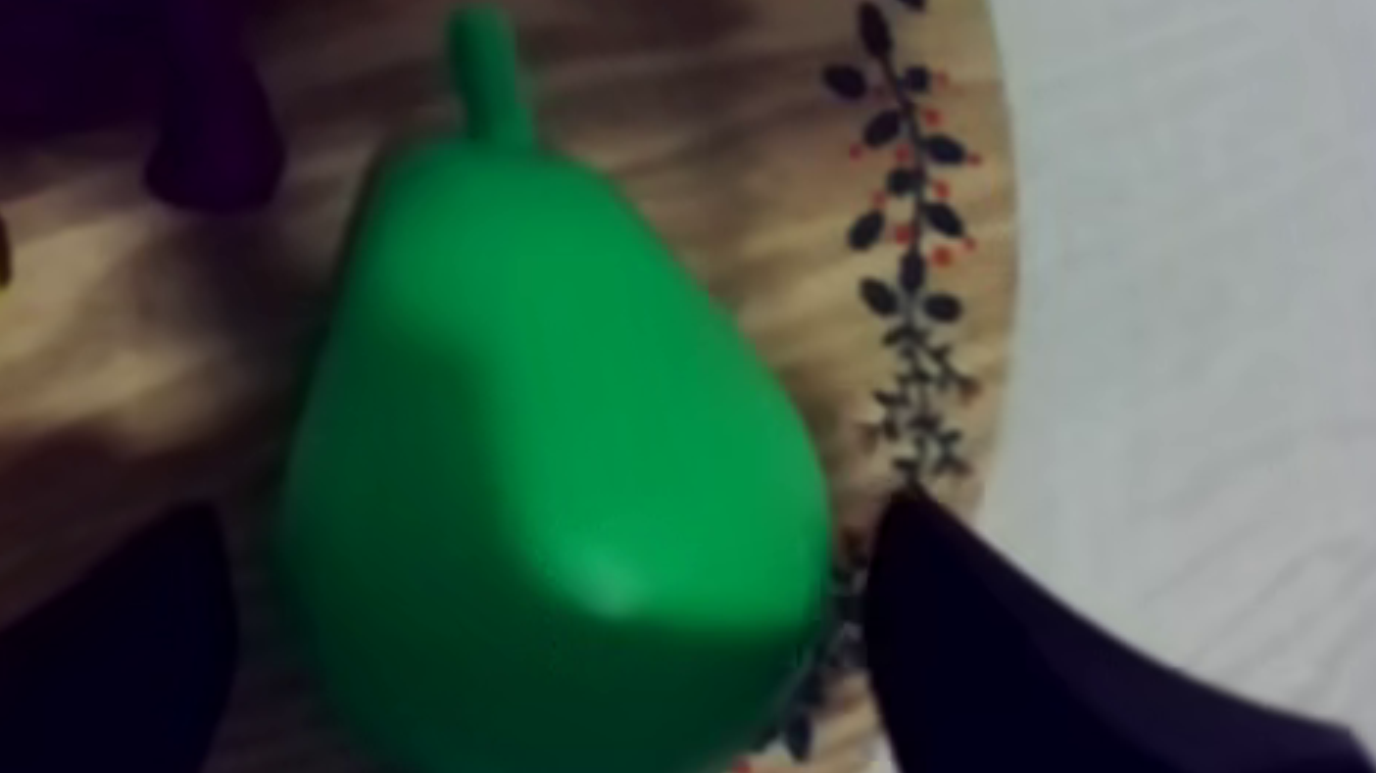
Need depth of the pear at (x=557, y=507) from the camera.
10.3 cm
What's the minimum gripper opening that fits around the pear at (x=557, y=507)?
5.5 cm
